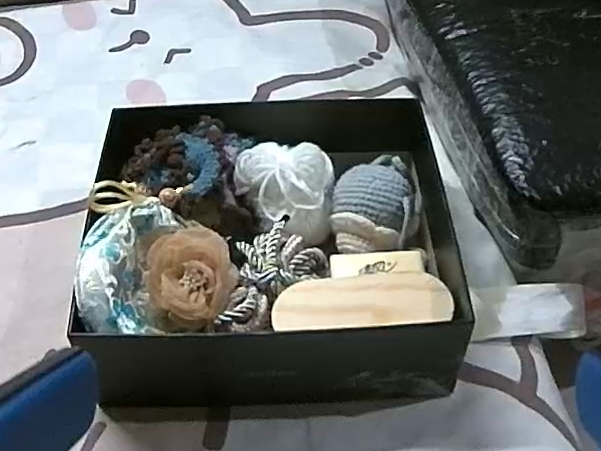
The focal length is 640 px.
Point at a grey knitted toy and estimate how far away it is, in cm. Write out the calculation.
Pixel: (374, 195)
Opposite edges: (371, 162), (377, 251)
Size in the image = √((377 - 371)² + (251 - 162)²) = 89 px
Physical size ≈ 5.9 cm
Depth = focal length · physical size / size in the image = 640 · 5.9 / 89 = 42.4 cm
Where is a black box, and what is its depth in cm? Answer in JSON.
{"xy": [268, 367], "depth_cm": 32.9}
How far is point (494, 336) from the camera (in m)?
0.40
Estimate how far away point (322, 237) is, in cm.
42.2
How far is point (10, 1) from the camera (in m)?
0.60
